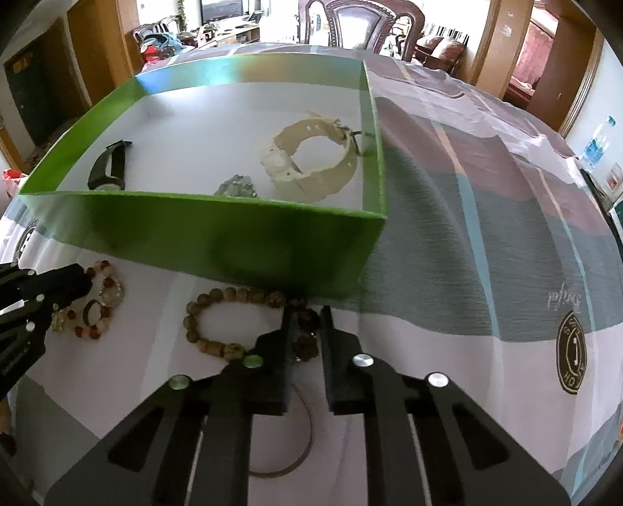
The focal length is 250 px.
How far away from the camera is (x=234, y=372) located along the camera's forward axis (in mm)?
73

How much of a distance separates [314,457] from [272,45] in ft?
2.421

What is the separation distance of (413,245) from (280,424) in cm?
13.7

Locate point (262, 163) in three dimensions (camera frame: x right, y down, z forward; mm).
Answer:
(-30, -56, 144)

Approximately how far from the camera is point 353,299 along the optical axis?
13.7 centimetres

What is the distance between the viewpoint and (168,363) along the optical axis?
111mm

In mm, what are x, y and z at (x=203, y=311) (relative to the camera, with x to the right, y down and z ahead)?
(-62, 34, 129)

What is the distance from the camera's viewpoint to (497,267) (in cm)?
15.2

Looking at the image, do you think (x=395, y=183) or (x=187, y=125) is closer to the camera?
(x=395, y=183)

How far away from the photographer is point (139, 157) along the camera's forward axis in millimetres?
198

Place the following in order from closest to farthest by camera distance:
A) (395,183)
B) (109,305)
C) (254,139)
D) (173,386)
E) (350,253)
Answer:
(173,386) < (350,253) < (109,305) < (395,183) < (254,139)

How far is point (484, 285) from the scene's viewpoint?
14.3 cm

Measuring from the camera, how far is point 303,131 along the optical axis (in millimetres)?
167

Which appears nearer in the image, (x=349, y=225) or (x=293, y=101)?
(x=349, y=225)

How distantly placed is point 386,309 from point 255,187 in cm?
12.3

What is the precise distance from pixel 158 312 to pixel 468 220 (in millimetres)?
237

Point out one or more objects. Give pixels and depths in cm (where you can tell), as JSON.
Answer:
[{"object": "metal bangle", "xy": [299, 443]}, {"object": "green box", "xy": [216, 236], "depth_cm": 9.3}, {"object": "black watch", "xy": [109, 168]}, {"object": "brown bead bracelet", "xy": [216, 319]}, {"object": "cream watch", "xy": [311, 163]}, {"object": "red-and-pale bead bracelet", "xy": [99, 307]}]

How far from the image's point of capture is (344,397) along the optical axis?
0.069m
